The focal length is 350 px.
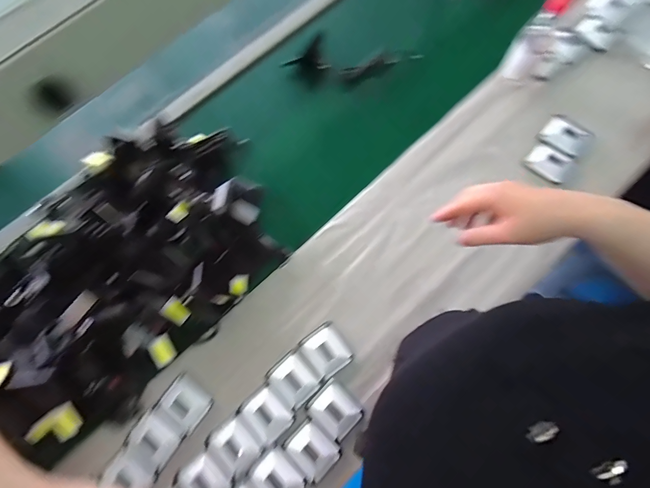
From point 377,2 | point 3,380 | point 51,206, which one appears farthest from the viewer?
point 377,2

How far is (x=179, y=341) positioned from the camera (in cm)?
62.8

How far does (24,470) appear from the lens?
0.284 metres

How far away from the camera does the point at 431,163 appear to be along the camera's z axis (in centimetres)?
71.4

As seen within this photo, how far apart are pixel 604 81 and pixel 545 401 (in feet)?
2.445

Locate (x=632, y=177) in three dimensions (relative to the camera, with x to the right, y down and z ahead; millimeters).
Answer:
(605, -131, 697)

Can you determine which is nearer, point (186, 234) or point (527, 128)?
point (186, 234)

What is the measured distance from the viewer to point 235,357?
0.614 meters

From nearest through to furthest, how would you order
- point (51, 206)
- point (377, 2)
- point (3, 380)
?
point (3, 380)
point (51, 206)
point (377, 2)

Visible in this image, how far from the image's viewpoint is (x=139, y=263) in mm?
657

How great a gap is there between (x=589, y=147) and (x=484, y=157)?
0.674 feet

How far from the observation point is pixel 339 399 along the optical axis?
0.589 m

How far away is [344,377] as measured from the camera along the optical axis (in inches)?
23.85

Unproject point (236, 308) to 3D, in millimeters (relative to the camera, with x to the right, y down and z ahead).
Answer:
(-156, 115, 630)

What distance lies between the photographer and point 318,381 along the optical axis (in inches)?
23.73

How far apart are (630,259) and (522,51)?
592 millimetres

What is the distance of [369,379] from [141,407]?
38.9 cm

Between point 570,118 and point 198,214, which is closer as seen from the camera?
point 198,214

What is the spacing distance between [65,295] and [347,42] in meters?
0.956

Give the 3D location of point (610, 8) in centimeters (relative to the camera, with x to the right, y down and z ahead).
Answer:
(62.3, -51.2, 77.2)

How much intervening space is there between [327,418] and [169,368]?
289 mm

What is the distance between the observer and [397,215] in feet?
2.272

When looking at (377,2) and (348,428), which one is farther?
(377,2)
